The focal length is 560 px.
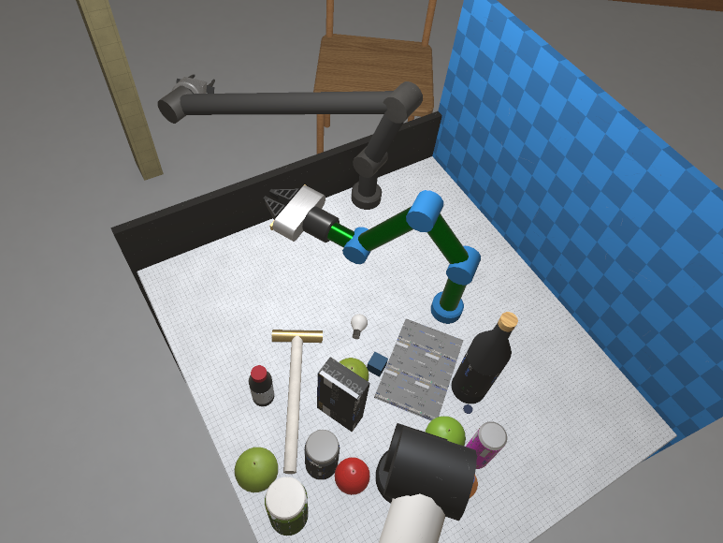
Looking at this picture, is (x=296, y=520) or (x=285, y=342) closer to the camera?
(x=296, y=520)

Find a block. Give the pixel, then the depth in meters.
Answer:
[377, 363], 1.179 meters

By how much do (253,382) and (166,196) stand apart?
1448 millimetres

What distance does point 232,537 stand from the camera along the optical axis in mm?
1593

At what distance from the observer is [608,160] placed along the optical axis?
104.9cm

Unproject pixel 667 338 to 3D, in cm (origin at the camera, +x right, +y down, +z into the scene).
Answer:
(60.2, 13.2, 109.2)

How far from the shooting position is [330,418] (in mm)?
1140

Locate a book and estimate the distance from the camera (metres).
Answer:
[419, 370], 1.203 metres

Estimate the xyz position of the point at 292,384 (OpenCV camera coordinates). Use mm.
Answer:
(-143, 233, 1149)

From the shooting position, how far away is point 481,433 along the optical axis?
1.007 m

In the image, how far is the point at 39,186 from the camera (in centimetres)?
225.9

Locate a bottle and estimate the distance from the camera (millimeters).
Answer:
[261,386], 1067 millimeters

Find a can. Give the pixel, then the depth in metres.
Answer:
(487, 442), 0.999 metres

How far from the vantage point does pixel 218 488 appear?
166.5 centimetres

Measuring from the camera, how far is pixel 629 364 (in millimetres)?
1214

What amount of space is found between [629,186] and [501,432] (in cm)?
51.0

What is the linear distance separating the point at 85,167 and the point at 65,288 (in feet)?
1.985

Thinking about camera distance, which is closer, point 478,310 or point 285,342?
point 285,342

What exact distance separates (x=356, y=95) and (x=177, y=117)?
422 millimetres

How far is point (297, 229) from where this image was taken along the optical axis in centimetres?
120.6

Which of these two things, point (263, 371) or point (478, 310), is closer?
point (263, 371)
